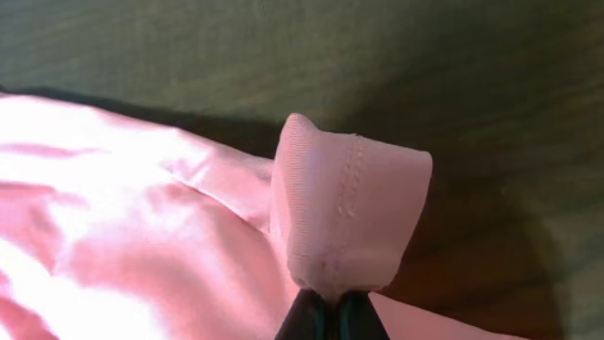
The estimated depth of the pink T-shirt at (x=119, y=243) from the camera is 22.4 cm.
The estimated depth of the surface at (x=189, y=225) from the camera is 21.1 cm.
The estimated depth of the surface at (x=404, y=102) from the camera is 17.9 cm.
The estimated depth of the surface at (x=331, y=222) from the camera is 9.9 cm.
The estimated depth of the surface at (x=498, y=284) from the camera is 16.1 cm.
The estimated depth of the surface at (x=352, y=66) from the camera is 18.8 cm.
